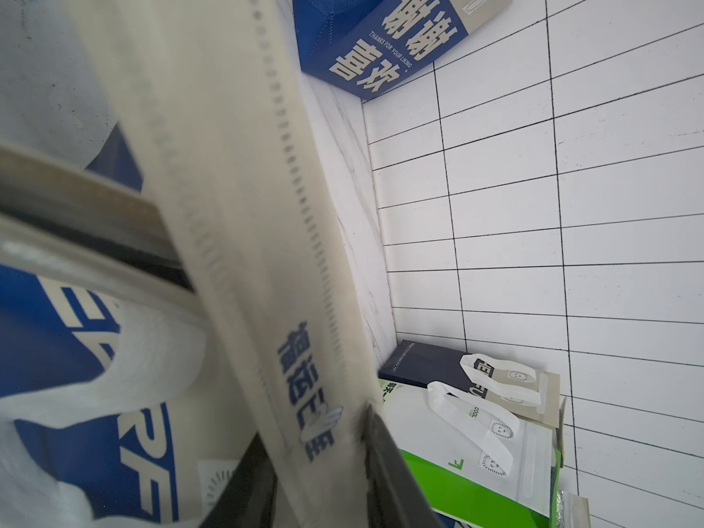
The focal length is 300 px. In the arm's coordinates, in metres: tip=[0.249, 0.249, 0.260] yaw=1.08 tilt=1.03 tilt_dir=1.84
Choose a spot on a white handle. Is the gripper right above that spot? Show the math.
White handle: at (440, 404)
Going straight down, the gripper lands at: (323, 432)
Gap right in the image ≈ 0.392 m
Gap up in the image ≈ -0.083 m (measured parallel to the ground, though from here the point appears above the landing spot)
Image right, in the arm's axes = (cos(yaw), sin(yaw)) = (cos(1.08), sin(1.08)) = (0.471, 0.882)
Image up, in the arm's axes = (-sin(yaw), cos(yaw)) = (-0.882, 0.471)
Move = gap right × image right + gap up × image up = 0.392 × (0.471, 0.882) + (-0.083) × (-0.882, 0.471) = (0.258, 0.307) m
New position = tip + move = (0.249, 0.249) + (0.258, 0.307) = (0.507, 0.556) m
Distance to move = √(0.258² + 0.307²) = 0.401 m
Lined up (within 0.02 m)? 0.401 ≥ 0.02, so no
